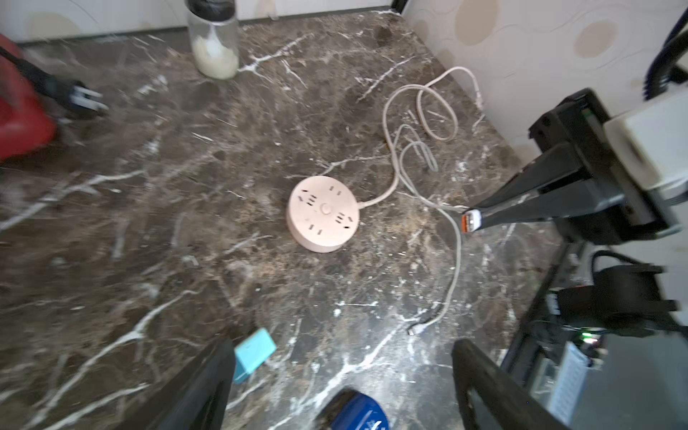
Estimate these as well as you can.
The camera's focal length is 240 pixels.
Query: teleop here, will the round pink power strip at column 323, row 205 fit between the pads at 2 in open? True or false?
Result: False
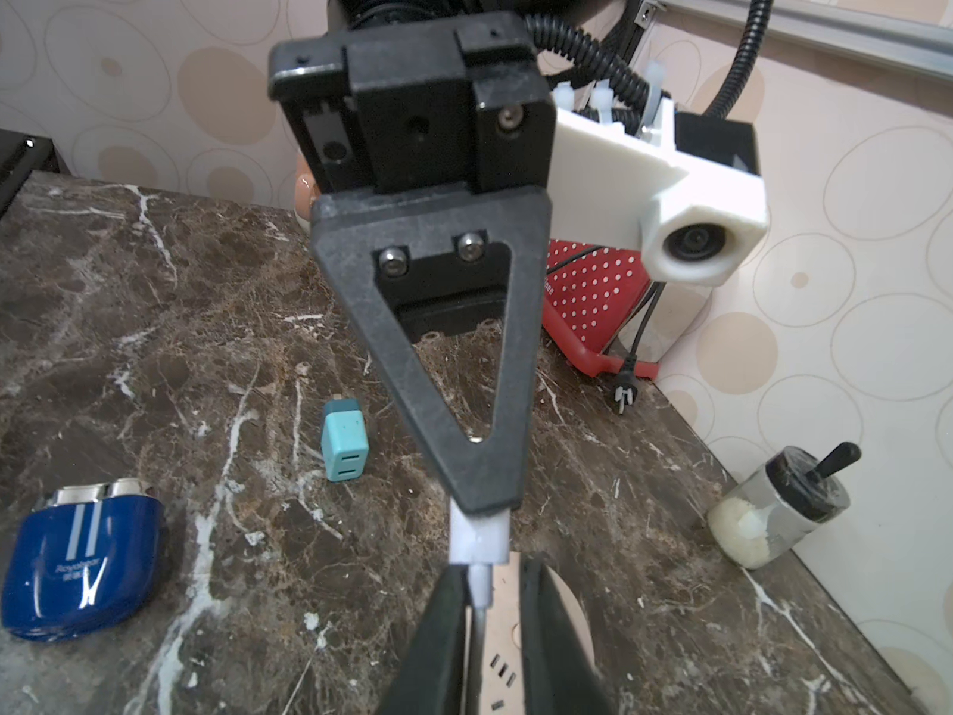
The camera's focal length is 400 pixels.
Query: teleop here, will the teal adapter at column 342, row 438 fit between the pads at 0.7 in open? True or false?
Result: False
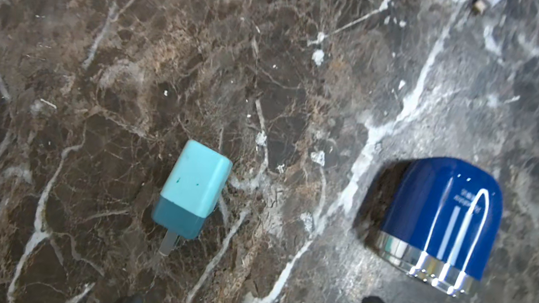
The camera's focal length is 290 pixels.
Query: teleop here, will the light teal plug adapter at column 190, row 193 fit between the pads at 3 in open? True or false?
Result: True
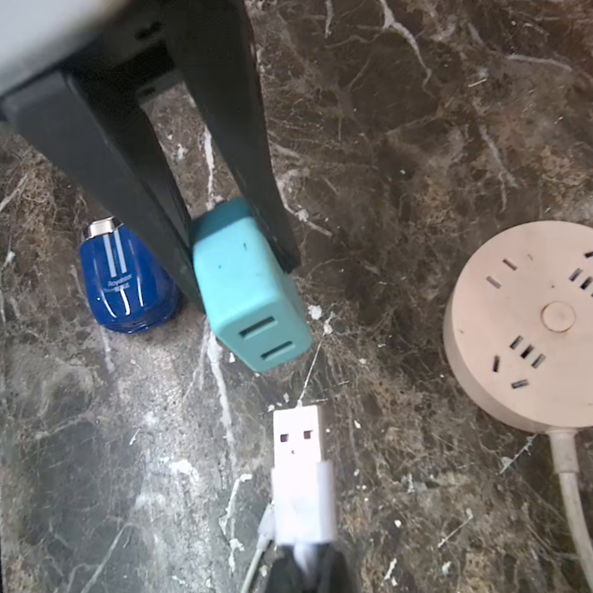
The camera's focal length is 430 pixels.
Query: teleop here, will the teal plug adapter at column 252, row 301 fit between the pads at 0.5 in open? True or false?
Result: False
